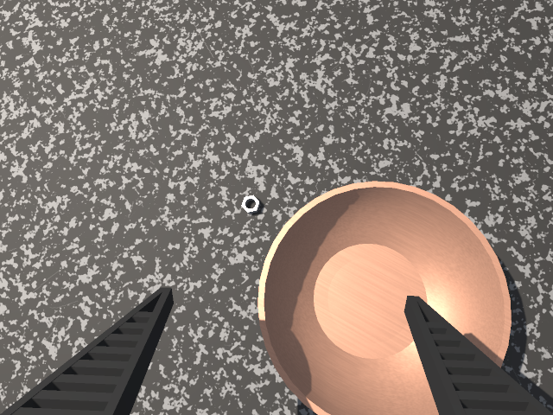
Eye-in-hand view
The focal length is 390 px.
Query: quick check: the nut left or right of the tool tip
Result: left
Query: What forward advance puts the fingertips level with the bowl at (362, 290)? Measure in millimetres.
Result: 65 millimetres
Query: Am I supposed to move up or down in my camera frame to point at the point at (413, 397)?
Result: down
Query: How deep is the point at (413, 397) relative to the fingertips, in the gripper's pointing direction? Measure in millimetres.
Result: 19 millimetres
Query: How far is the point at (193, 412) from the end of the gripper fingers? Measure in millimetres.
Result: 121 millimetres
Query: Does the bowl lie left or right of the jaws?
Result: right
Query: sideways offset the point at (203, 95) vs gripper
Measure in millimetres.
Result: 59 millimetres to the left
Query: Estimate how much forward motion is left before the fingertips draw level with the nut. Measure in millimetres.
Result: 99 millimetres
